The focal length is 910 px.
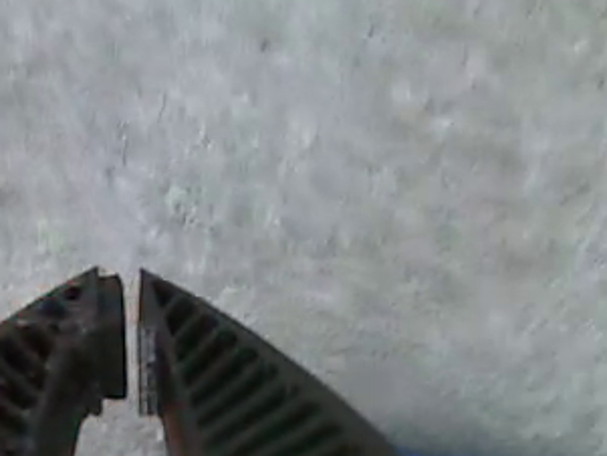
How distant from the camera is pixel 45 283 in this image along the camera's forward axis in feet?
0.753

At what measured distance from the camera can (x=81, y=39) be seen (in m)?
0.210

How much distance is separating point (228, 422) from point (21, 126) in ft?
0.440

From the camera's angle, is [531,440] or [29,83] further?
[531,440]

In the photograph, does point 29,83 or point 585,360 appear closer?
point 29,83

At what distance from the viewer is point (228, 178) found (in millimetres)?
231

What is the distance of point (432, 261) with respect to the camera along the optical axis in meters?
0.254

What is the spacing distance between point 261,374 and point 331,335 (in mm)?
145

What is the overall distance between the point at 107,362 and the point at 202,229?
111 mm

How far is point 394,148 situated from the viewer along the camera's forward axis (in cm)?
23.9

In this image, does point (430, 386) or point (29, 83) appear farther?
point (430, 386)

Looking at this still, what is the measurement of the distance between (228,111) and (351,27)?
36mm

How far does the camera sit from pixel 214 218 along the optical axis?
234 mm

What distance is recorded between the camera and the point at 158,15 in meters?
0.212

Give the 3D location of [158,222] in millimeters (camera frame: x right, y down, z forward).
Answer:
(-37, -1, 231)

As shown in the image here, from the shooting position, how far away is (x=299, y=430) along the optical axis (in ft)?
0.333

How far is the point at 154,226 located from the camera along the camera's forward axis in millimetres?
231

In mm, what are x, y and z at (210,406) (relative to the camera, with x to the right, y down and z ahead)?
(-11, 20, 105)

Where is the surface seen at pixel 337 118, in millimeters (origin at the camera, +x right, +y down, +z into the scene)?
(9, -28, 232)

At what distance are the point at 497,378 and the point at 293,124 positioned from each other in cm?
9.8

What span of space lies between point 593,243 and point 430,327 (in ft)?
0.163
